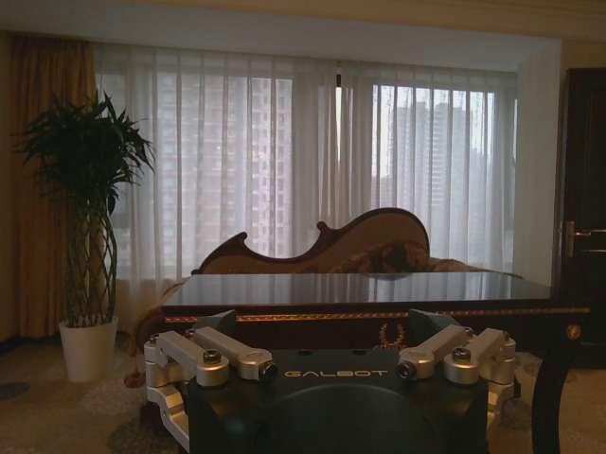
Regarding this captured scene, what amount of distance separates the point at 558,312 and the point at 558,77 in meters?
2.211

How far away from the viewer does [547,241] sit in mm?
2609

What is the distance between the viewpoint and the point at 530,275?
2718mm

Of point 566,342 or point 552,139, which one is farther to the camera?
point 552,139

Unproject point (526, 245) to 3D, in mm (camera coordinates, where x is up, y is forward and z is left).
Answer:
(-101, 2825, -1700)

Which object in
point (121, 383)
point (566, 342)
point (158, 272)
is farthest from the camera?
point (158, 272)

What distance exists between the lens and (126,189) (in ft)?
9.758

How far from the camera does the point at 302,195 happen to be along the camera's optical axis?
10.484ft

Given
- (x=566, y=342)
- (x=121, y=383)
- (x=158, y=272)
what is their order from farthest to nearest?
(x=158, y=272)
(x=121, y=383)
(x=566, y=342)

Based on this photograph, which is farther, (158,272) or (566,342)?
(158,272)

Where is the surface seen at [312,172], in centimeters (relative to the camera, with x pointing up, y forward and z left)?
(51.0, 320.0, -7.6)

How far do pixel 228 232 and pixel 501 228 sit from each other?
2.521 metres

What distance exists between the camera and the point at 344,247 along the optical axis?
8.624ft

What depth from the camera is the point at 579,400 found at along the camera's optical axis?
2.085 metres

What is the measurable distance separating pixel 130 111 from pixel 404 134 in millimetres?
2311

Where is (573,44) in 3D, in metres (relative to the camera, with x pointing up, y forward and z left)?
(1.266, 2.495, -1.817)

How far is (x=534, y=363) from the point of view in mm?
2507

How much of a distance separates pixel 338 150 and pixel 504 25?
1.457 metres

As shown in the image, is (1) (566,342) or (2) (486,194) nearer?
(1) (566,342)

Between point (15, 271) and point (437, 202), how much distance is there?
3.477 metres

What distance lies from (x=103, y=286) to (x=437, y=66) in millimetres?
3228

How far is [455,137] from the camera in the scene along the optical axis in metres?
3.388

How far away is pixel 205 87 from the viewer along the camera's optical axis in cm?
303.0
